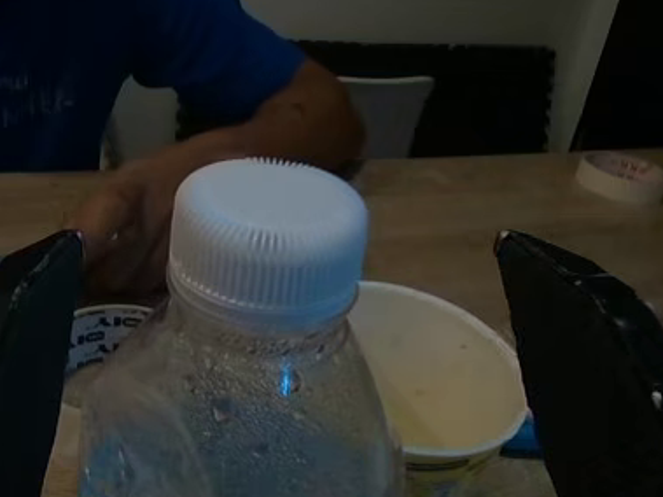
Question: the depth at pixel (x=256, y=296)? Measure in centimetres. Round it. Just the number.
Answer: 11

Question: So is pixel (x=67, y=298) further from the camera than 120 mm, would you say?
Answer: No.

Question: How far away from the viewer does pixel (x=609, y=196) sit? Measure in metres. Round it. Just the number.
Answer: 0.75

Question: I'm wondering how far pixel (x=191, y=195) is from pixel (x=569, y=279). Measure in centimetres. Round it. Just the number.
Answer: 6

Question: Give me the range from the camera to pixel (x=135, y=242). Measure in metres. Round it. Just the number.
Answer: 0.41

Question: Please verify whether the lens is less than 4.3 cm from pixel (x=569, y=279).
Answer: No.

